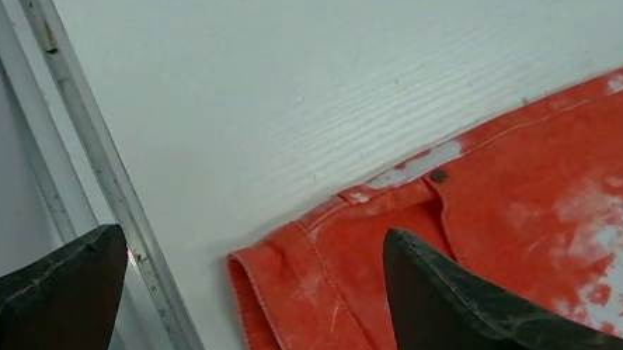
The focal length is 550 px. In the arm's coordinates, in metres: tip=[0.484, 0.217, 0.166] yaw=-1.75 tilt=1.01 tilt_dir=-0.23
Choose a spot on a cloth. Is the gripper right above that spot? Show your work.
Cloth: at (585, 198)
Spot straight below the gripper: (241, 245)
Offset right in the picture ≈ 0.183 m
Offset up in the picture ≈ 0.025 m
Picture right, in the arm's axes = (cos(yaw), sin(yaw)) = (cos(-1.75), sin(-1.75)) = (-0.178, -0.984)
Picture up, in the arm's axes = (-sin(yaw), cos(yaw)) = (0.984, -0.178)
Move = offset right * picture right + offset up * picture up = 0.183 * (-0.178, -0.984) + 0.025 * (0.984, -0.178) = (-0.008, -0.185) m
Goal = tip + move = (0.484, 0.217) + (-0.008, -0.185) = (0.476, 0.032) m
Distance to move = sqrt((-0.008)^2 + (-0.185)^2) = 0.185 m
Lined up (within 0.02 m)? 0.185 >= 0.02, so no
